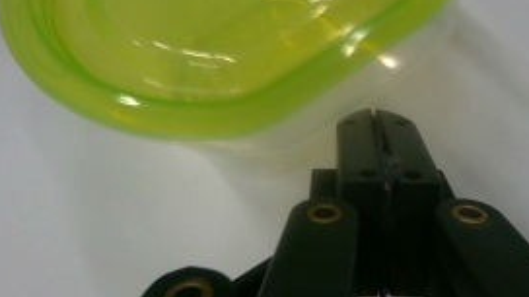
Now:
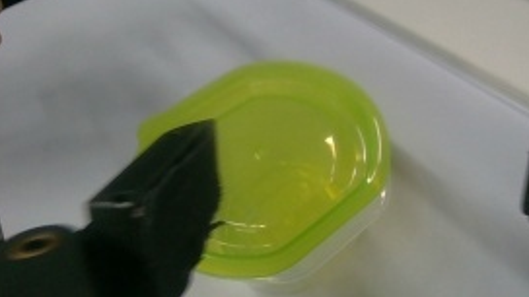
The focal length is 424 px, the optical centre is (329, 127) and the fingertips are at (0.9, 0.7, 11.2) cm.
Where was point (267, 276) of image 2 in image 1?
[236, 139]
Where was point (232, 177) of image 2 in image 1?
out of view
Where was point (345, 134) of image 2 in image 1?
out of view
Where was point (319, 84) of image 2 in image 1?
out of view
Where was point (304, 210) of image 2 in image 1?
[291, 43]
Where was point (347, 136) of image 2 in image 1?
out of view
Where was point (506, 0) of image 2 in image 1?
out of view
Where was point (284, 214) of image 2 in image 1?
[261, 46]
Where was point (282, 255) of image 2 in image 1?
[261, 103]
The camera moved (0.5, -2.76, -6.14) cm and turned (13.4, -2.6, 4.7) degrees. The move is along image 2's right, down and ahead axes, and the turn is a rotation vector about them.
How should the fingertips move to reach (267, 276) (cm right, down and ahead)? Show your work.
Match in image 1: (236, 139)
Lens distortion: small
Without the rotation = (236, 139) rotated by (-13.4, 2.6, -4.7) degrees = (258, 247)
Disparity in y = 247 − 276 = -29 px
Pixels from centre = 247 − 127 = 120 px
Depth = (focal length × move down − pixels from centre × move ahead) / disparity = (424 × (-2.76) − 120 × (-6.14)) / (-29) = (-1170.24 − (-736.8)) / (-29) = -433.44 / (-29) = 14.9 cm
Right of the camera = (x − centre x) × depth / focal length = (267 − 329) × 14.9 / 424 = -2.2 cm
Down from the camera = (y − centre y) × depth / focal length = (276 − 127) × 14.9 / 424 = 5.2 cm
Offset = (right, down, depth) − fingertips = (-2.2, 5.2, 14.9) − (0.9, 0.7, 11.2) = (-3.1, 4.5, 3.7) cm
Between the fingers? no
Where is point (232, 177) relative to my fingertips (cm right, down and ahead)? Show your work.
Match in image 1: out of view, so can't triangulate
Depth ≈ 17.6 cm
Right of the camera = (x − centre x) × depth / focal length = (232 − 329) × 17.6 / 424 = -4.0 cm
Down from the camera = (y − centre y) × depth / focal length = (177 − 127) × 17.6 / 424 = 2.1 cm
Offset = (right, down, depth) − fingertips = (-4.0, 2.1, 17.6) − (0.9, 0.7, 11.2) = (-4.9, 1.4, 6.4) cm
Between the fingers? no
